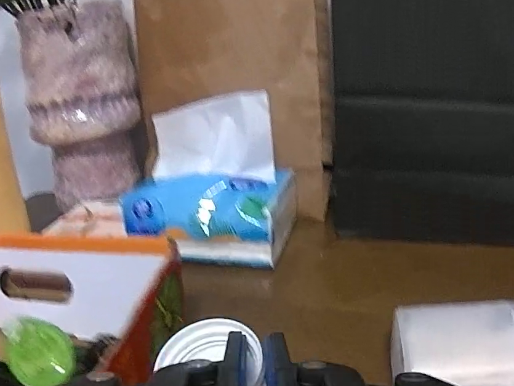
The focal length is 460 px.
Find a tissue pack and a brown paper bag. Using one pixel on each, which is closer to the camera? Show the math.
Tissue pack: at (224, 219), depth ≈ 36.1 cm
Brown paper bag: at (234, 24), depth ≈ 41.5 cm
Depths: 36.1 < 41.5
Closer: tissue pack
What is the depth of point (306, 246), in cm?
40.3
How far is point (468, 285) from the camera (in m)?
0.33
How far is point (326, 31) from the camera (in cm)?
41.6
